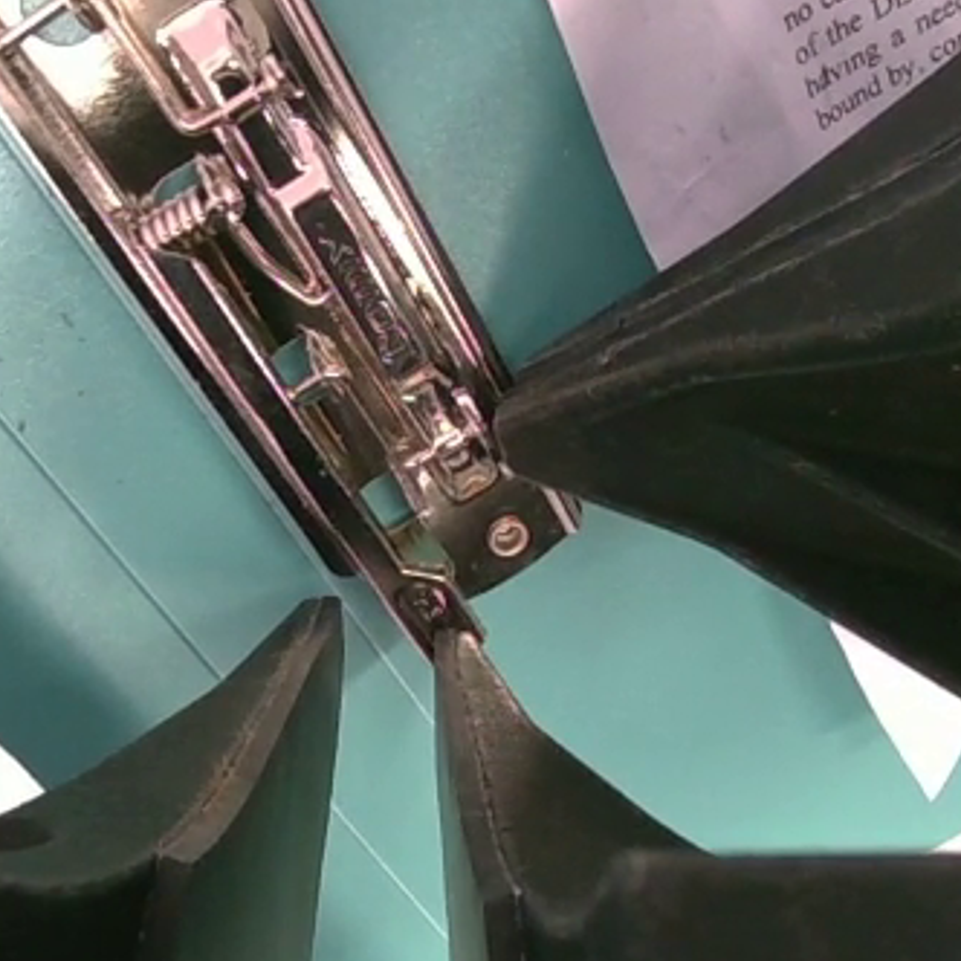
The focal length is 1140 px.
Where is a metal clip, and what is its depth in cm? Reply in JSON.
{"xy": [134, 21], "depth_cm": 11.8}
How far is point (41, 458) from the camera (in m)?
0.141
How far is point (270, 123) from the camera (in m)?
0.123
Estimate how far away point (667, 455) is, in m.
0.124
